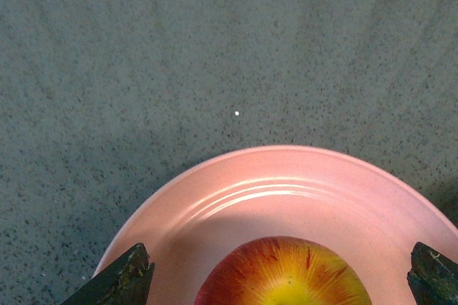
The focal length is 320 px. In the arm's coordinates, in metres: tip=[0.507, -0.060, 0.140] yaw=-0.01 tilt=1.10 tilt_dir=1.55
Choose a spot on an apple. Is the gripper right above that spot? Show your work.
Apple: pixel (282, 302)
Spot straight below the gripper: (268, 264)
Gap right in the image ≈ 0.005 m
Gap up in the image ≈ -0.013 m
Image right, in the arm's axes = (cos(yaw), sin(yaw)) = (cos(-0.01), sin(-0.01)) = (1.000, -0.010)
Image up, in the arm's axes = (-sin(yaw), cos(yaw)) = (0.010, 1.000)
Move = gap right × image right + gap up × image up = 0.005 × (1.000, -0.010) + (-0.013) × (0.010, 1.000) = (0.005, -0.013) m
Target = tip + move = (0.507, -0.060) + (0.005, -0.013) = (0.512, -0.073) m
Distance to move = √(0.005² + (-0.013)²) = 0.014 m
Lined up (within 0.02 m)? 0.014 < 0.02, so yes
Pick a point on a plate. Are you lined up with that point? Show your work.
Plate: pixel (326, 196)
Spot straight below the gripper: (268, 264)
Gap right in the image ≈ 0.043 m
Gap up in the image ≈ 0.061 m
Image right, in the arm's axes = (cos(yaw), sin(yaw)) = (cos(-0.01), sin(-0.01)) = (1.000, -0.010)
Image up, in the arm's axes = (-sin(yaw), cos(yaw)) = (0.010, 1.000)
Move = gap right × image right + gap up × image up = 0.043 × (1.000, -0.010) + 0.061 × (0.010, 1.000) = (0.044, 0.061) m
Target = tip + move = (0.507, -0.060) + (0.044, 0.061) = (0.551, 0.001) m
Distance to move = √(0.044² + 0.061²) = 0.075 m
Lined up (within 0.02 m)? 0.075 ≥ 0.02, so no
